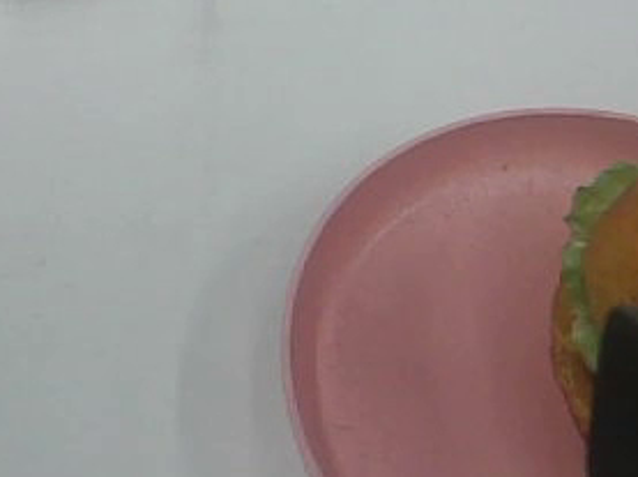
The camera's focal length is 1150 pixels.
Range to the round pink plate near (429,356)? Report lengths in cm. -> I'd say 40.5 centimetres.
